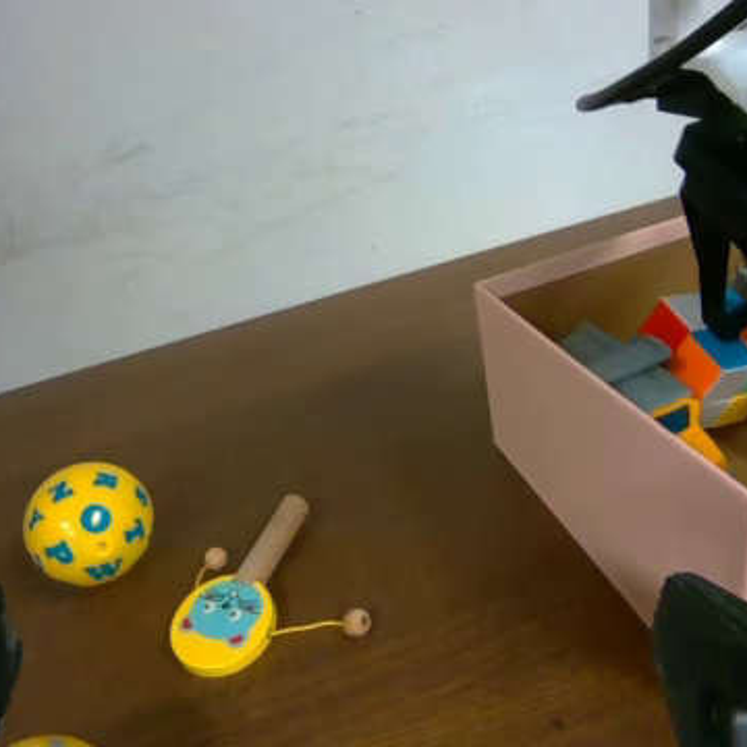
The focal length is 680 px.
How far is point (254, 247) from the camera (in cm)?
59.7
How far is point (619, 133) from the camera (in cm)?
61.9
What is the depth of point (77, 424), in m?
0.526
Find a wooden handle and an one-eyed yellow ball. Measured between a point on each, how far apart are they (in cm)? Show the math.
Wooden handle: pixel (277, 538), depth ~ 34.6 cm
One-eyed yellow ball: pixel (92, 507), depth ~ 33.1 cm
Gap in the image plane ~ 9.2 cm
Depth gap = 34.6 - 33.1 = 1.5 cm
Straight-line distance = sqrt(gap in the image plane**2 + depth gap**2) = sqrt(9.2**2 + 1.5**2) = 9.3 cm
